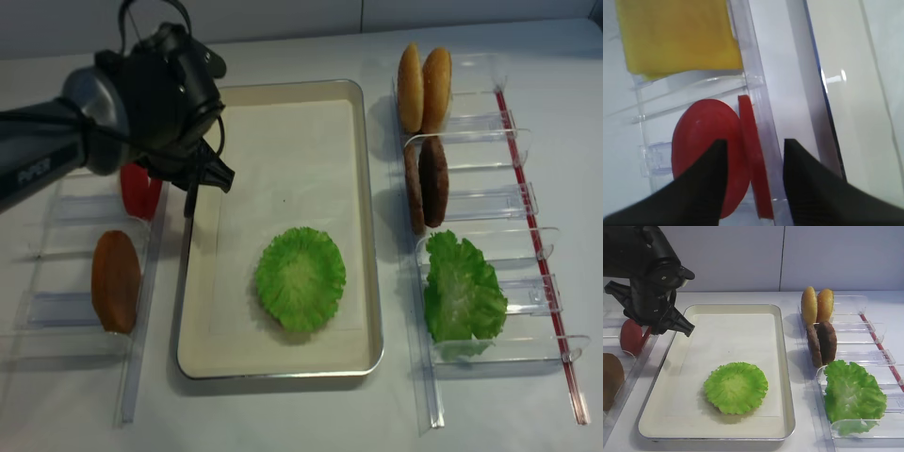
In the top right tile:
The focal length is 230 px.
Cam-frame end effector up/down to face the yellow cheese seen at (678,34):
Up.
the yellow cheese seen at (678,34) side relative to gripper (left/right):
Left.
axial distance tip to the yellow cheese seen at (678,34):
7.2 centimeters.
